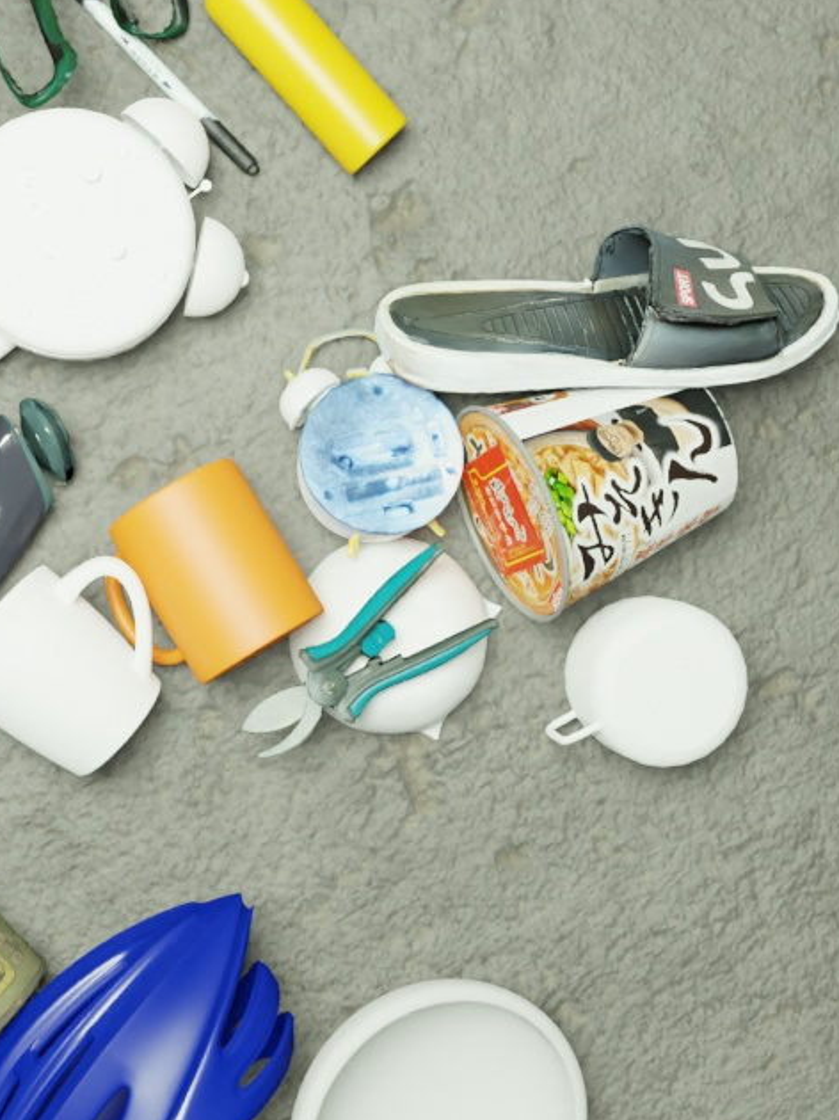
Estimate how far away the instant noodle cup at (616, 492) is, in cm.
89.6
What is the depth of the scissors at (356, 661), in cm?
87.5
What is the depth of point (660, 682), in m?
0.899
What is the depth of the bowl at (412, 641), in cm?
91.3
